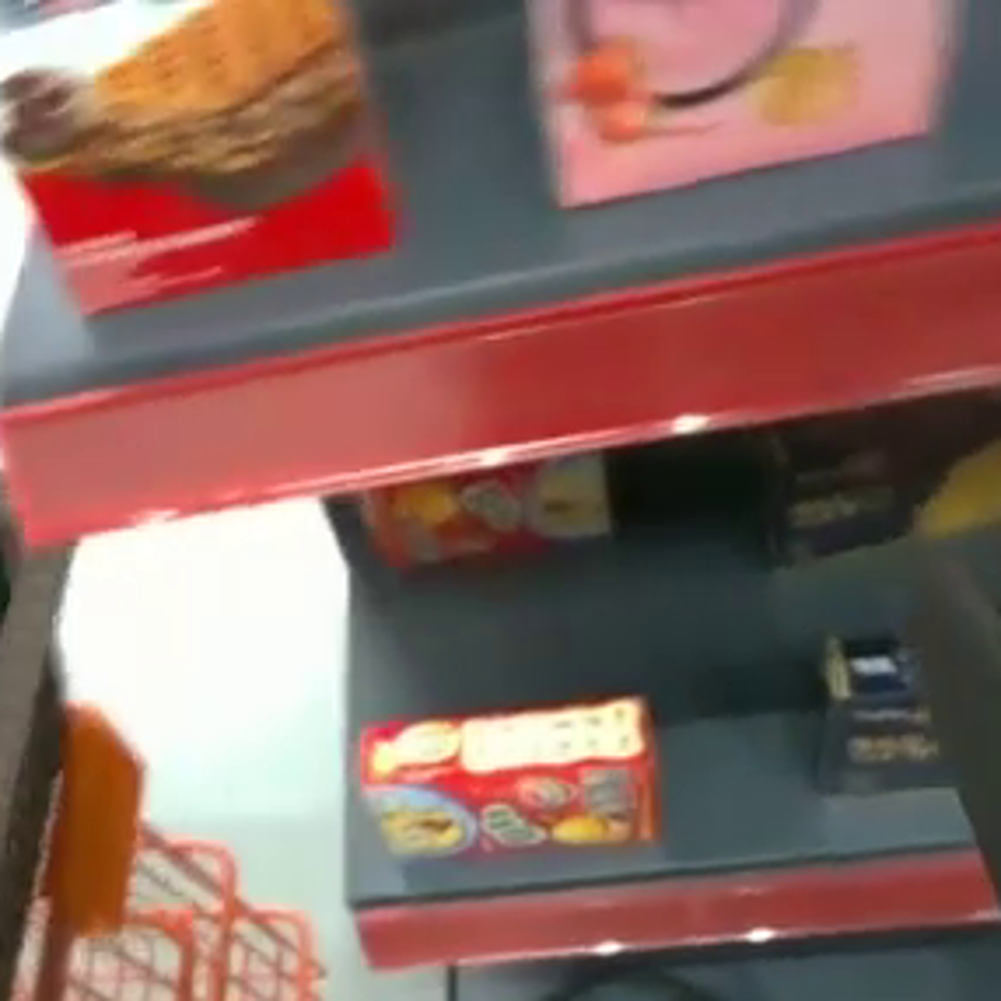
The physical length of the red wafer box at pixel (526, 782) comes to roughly 6 inches.
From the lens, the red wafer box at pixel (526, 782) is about 24 inches away.
